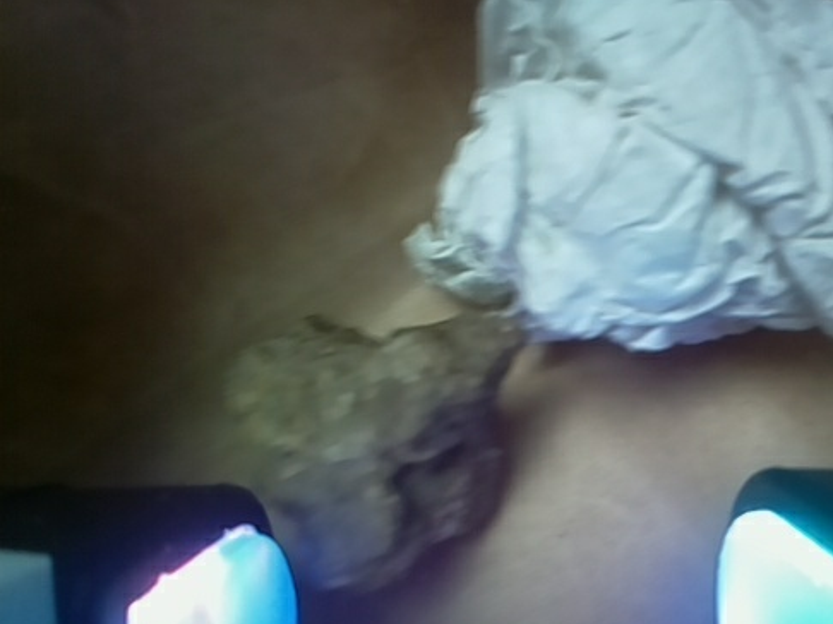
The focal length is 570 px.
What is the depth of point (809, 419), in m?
0.07
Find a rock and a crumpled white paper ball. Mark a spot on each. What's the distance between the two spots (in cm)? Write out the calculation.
Rock: at (377, 441), depth ≈ 5.9 cm
Crumpled white paper ball: at (698, 146), depth ≈ 4.9 cm
Difference across the image ≈ 4.1 cm
Depth difference = 5.9 - 4.9 = 1.0 cm
Straight-line distance = sqrt(difference across the image^2 + depth difference^2) = sqrt(4.1^2 + 1.0^2) = 4.2 cm
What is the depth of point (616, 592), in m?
0.07
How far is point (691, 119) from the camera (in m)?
0.05
